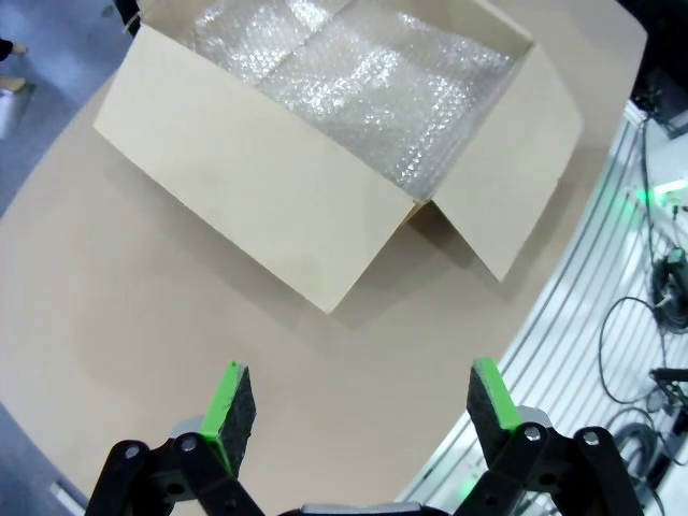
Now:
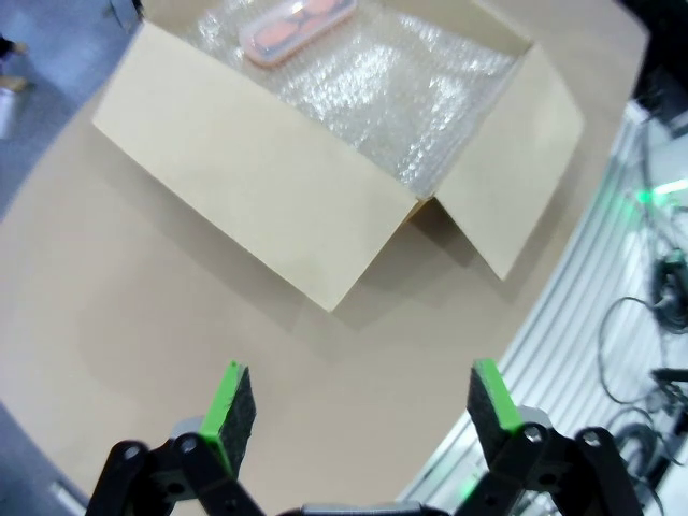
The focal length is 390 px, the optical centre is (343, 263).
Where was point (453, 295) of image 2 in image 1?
[451, 295]
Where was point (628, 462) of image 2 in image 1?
[628, 462]
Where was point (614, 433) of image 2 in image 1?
[614, 433]
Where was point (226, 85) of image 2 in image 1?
[224, 87]
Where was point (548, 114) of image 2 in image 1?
[547, 114]
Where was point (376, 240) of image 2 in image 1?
[374, 242]
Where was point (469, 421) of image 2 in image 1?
[468, 421]
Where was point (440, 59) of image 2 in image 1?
[439, 58]
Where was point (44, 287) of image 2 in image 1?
[44, 289]
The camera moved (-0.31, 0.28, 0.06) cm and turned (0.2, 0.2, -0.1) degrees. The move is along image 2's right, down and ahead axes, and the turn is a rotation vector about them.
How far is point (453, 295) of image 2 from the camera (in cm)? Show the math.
Same point in image 1: (451, 295)
Lens distortion: small
Without the rotation = (451, 295) rotated by (-0.2, -0.2, 0.1) degrees = (450, 297)
Parallax in x = 450 − 453 = -3 px, too small to triangulate
Depth by eye ≈ 40.8 cm
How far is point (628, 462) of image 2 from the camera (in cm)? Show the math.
Same point in image 1: (628, 462)
Lens distortion: too large to triangulate
Depth by eye ≈ 53.3 cm
